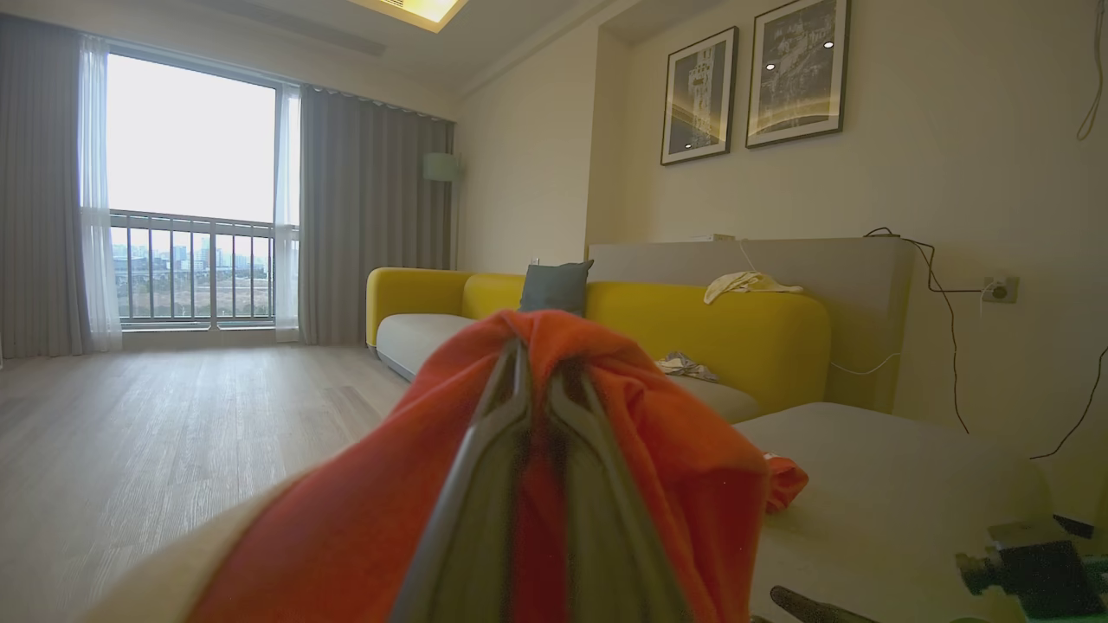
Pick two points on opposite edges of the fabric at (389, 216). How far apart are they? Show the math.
Physical size ≈ 118.7 cm
Opposite edges: (301, 215), (450, 217)
Apparent size = √((450 − 301)² + (217 − 215)²) = 149 px
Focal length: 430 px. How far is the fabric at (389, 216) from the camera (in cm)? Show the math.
Distance = focal length × physical size ÷ apparent size = 430 × 118.7 ÷ 149 = 342.6 cm
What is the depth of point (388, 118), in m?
3.476
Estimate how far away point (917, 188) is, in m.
1.491
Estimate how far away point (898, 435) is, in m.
0.937
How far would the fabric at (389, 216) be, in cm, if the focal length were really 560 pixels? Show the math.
Distance = focal length × physical size ÷ apparent size = 560 × 118.7 ÷ 149 = 446.1 cm
